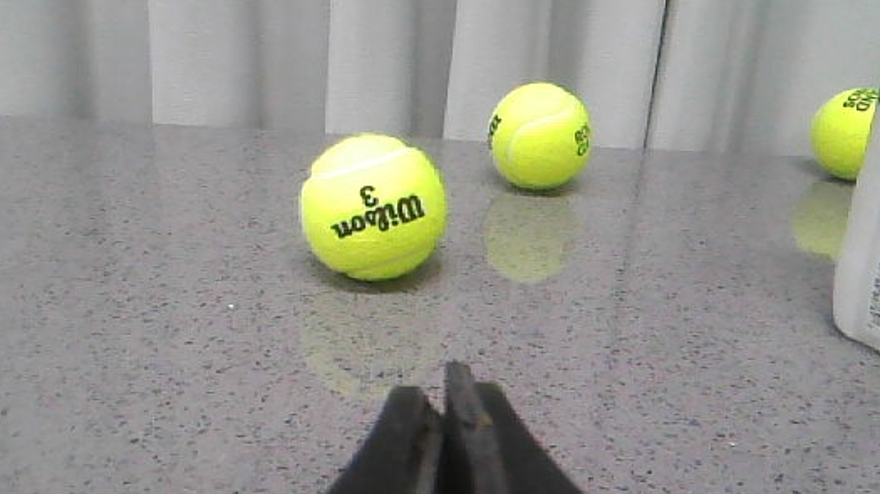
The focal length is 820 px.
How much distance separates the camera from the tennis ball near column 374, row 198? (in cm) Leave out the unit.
35.8
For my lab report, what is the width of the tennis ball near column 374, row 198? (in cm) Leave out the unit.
6.5
